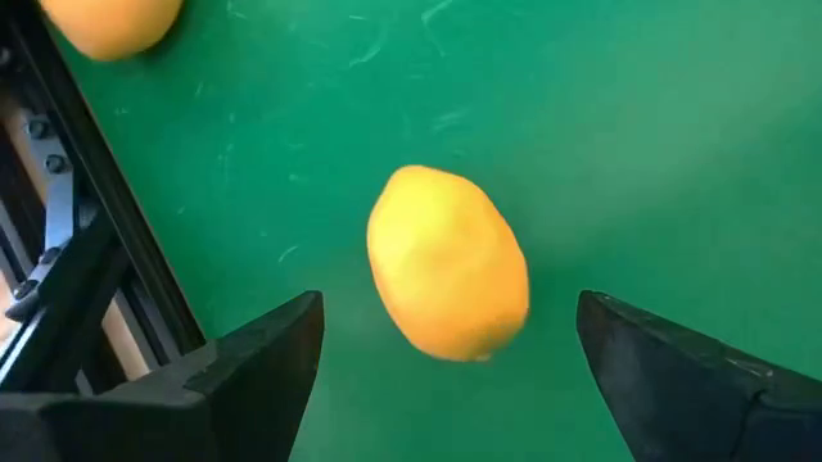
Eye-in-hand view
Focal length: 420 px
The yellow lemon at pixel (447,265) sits 2.9 cm from the gripper's fingertips.
